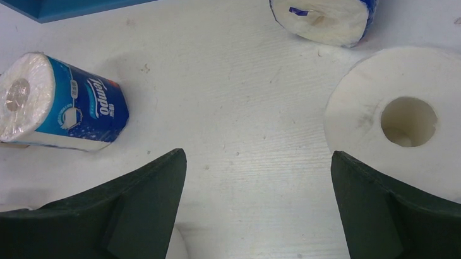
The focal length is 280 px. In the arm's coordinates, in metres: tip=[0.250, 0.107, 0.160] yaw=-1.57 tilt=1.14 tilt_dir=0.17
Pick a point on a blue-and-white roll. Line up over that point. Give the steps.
Blue-and-white roll: pixel (60, 103)
Where the gripper would land: (309, 171)
Offset right in the image ≈ -0.262 m
Offset up in the image ≈ 0.074 m
Image right, in the arm's axes = (cos(yaw), sin(yaw)) = (cos(-1.57), sin(-1.57)) = (0.001, -1.000)
Image up, in the arm's axes = (-sin(yaw), cos(yaw)) = (1.000, 0.001)
Move = offset right × image right + offset up × image up = -0.262 × (0.001, -1.000) + 0.074 × (1.000, 0.001) = (0.074, 0.262) m
Target = tip + move = (0.250, 0.107) + (0.074, 0.262) = (0.324, 0.369) m
Distance to move = √(0.074² + 0.262²) = 0.272 m
Lined up already (within 0.02 m)? 0.272 ≥ 0.02, so no
